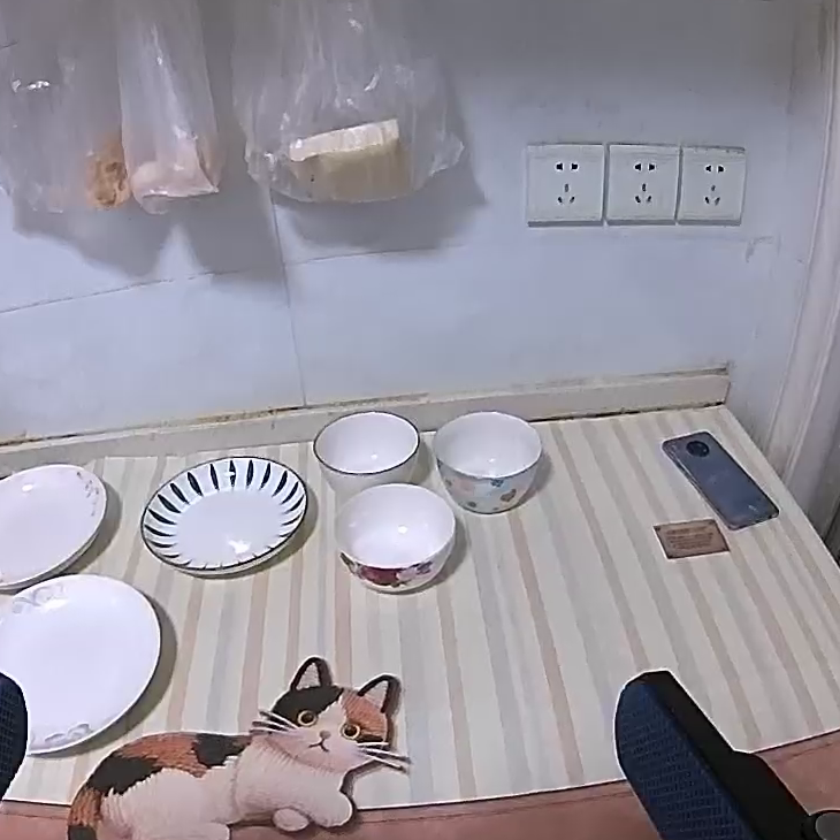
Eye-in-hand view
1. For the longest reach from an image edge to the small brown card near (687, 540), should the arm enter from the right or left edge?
Left
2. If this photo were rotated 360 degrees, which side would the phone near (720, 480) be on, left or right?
Right
